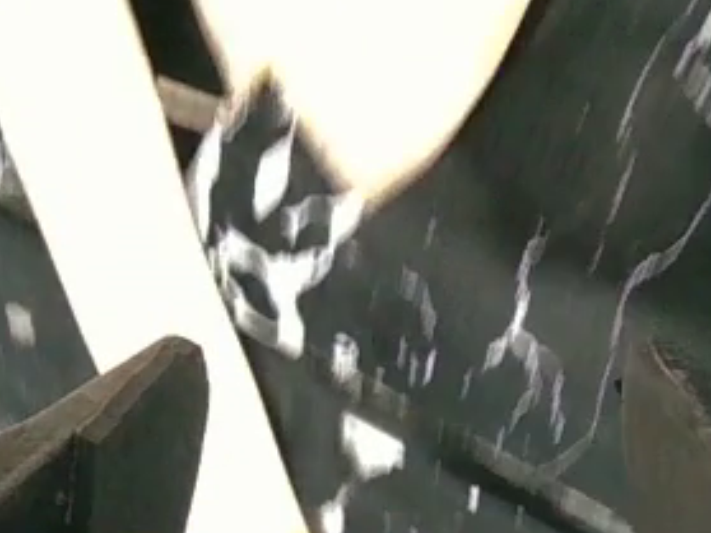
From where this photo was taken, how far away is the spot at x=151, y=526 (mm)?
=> 128 millimetres
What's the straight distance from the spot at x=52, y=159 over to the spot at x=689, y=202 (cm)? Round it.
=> 13 centimetres
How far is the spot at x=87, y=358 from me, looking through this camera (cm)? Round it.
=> 28 centimetres
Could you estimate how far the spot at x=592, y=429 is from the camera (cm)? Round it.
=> 23 centimetres
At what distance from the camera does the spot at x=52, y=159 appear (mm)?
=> 234 millimetres
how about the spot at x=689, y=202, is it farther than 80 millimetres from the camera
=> yes
